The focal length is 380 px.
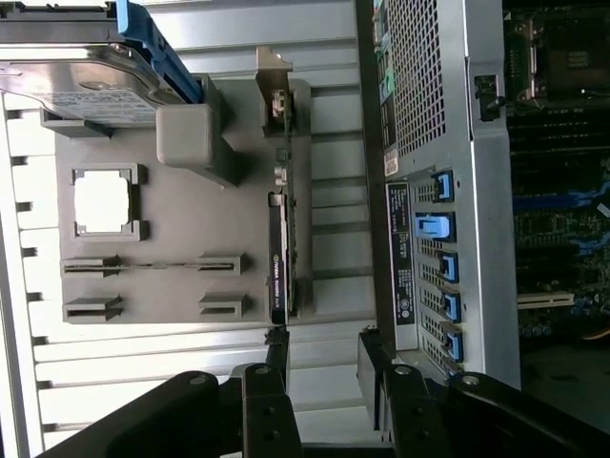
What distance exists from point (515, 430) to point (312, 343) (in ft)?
0.851

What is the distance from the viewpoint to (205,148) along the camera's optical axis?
0.601 ft

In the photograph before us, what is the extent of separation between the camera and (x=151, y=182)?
0.323 metres

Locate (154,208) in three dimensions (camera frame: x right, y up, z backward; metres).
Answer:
(-0.129, 0.022, -0.324)

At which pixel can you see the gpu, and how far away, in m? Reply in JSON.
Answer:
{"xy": [278, 262], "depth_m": 0.253}

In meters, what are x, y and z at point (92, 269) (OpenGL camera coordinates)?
(-0.169, -0.029, -0.299)

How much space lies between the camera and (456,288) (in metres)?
0.190

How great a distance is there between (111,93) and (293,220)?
0.144m

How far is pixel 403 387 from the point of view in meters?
0.097

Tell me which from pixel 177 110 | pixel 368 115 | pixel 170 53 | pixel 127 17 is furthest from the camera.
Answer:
pixel 368 115

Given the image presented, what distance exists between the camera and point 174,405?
8.8cm

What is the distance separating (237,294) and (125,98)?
17.5cm

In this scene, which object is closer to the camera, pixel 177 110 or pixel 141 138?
pixel 177 110

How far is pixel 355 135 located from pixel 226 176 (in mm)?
126

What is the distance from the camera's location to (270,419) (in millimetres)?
81

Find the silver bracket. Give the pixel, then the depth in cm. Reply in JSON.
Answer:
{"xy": [274, 86], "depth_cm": 23.2}

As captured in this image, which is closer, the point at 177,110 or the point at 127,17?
the point at 127,17

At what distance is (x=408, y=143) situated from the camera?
0.818ft

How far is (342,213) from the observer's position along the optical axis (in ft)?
1.089
